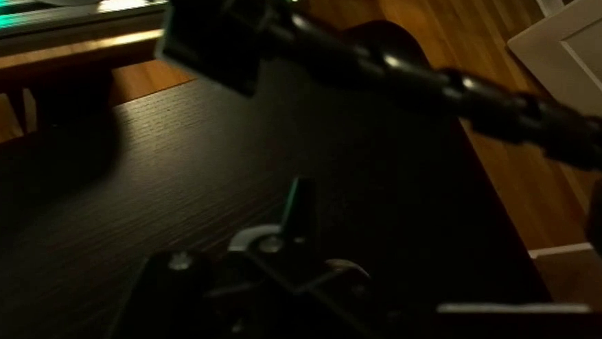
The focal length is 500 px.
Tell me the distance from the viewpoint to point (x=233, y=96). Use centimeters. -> 69.2 cm
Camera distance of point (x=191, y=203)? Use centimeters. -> 63.6 cm
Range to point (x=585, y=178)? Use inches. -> 83.0 in
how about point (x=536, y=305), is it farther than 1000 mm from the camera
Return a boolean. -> false
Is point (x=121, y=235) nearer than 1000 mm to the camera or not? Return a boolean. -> true
